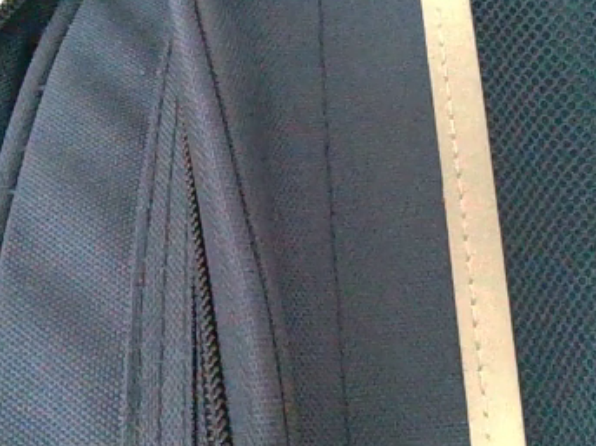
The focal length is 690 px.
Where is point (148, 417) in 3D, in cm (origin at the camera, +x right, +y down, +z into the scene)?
(-2.5, 3.2, 11.1)

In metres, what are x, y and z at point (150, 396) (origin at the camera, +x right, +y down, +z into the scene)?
(-0.025, 0.029, 0.112)

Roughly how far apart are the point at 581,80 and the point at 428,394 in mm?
62

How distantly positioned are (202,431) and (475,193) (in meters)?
0.064

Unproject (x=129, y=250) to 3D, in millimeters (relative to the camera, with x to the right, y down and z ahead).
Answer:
(-31, 5, 126)

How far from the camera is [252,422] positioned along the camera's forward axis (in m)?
0.098

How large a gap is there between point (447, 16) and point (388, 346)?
6.2cm

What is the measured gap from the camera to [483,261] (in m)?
0.125

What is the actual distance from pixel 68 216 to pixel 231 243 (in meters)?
0.041

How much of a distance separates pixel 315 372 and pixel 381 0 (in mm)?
71

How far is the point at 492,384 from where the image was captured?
0.395 ft

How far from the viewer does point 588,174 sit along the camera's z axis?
12.3 centimetres

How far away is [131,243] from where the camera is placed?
12.6 cm

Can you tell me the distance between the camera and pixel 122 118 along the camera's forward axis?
0.444 ft

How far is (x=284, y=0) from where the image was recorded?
5.25 inches

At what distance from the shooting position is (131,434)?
0.113 m

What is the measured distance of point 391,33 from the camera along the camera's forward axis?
0.131m
